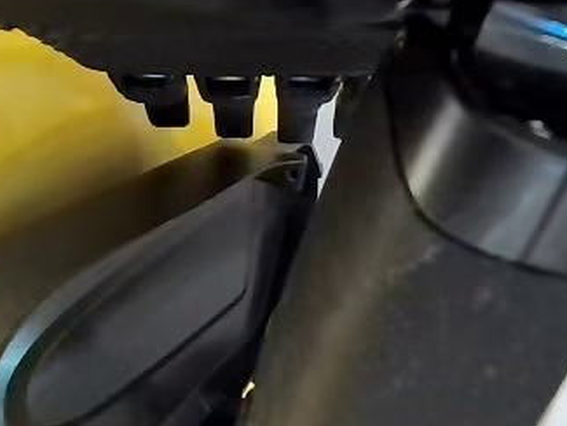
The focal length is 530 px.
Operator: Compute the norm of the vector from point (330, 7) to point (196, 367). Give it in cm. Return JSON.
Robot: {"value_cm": 9.3}
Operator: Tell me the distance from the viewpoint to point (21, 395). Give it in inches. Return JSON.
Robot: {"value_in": 3.5}
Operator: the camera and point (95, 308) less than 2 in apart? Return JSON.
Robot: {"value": false}
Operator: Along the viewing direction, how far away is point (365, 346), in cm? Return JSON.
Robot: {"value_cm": 6.1}
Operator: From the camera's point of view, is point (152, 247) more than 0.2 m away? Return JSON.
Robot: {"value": false}
